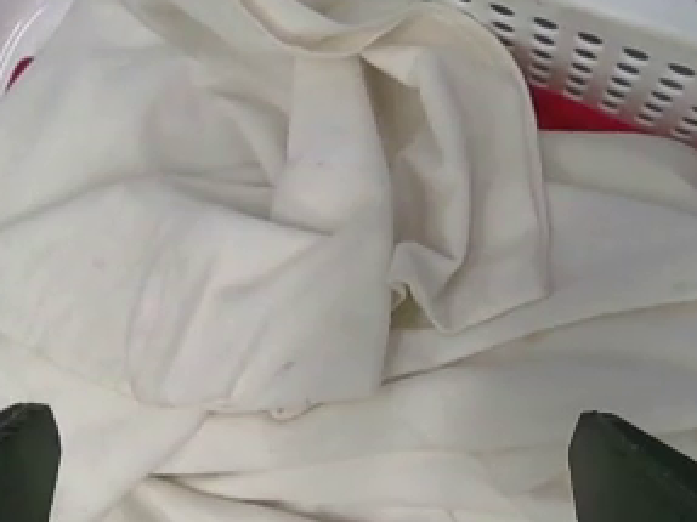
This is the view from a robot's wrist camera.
the point at (x=540, y=435) distance to camera = 23.3 centimetres.
distance camera to the point at (x=387, y=469) = 25.6 centimetres.
the point at (x=280, y=222) depth value = 25.5 centimetres.
3D dist the point at (x=564, y=489) to the point at (x=280, y=222) = 10.1 centimetres.
the point at (x=384, y=413) camera distance = 24.4 centimetres.
point-to-point distance the point at (x=384, y=413)–the point at (x=387, y=469) = 2.2 centimetres.
